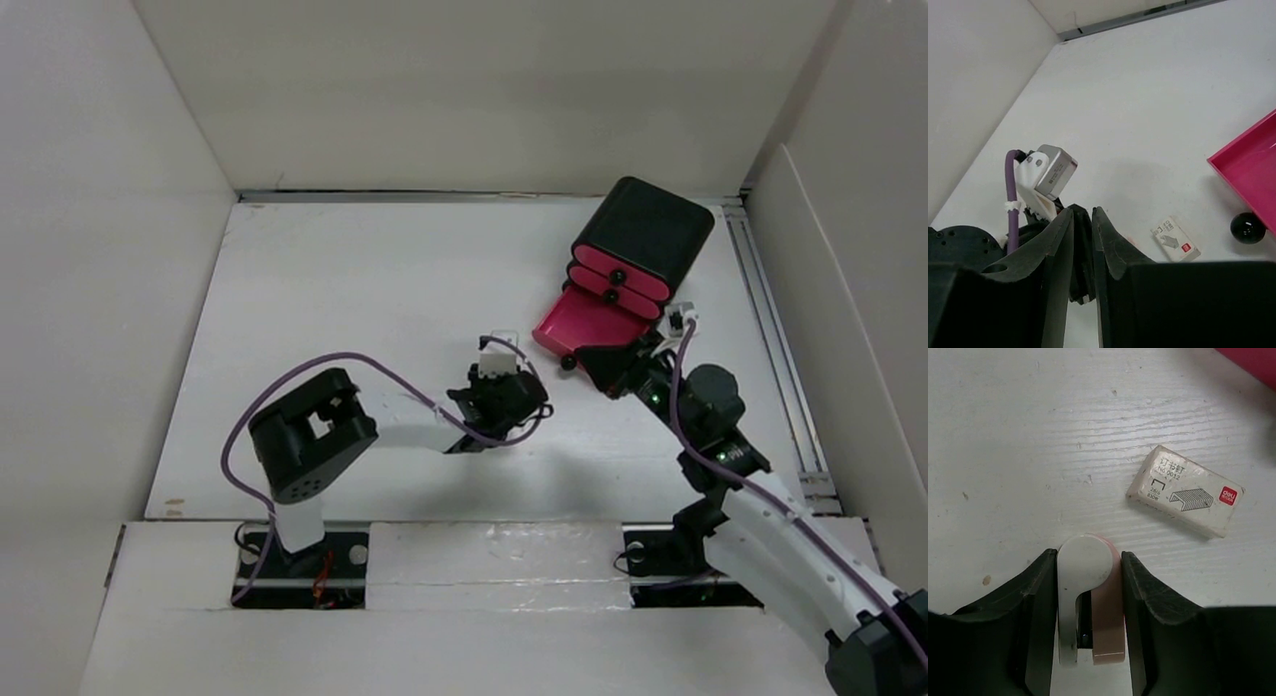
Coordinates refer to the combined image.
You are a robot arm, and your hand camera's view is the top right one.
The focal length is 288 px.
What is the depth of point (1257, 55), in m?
0.402
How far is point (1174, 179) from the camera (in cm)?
37.5
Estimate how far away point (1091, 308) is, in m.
0.346
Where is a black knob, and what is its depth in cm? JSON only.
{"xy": [1247, 228], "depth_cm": 26.1}
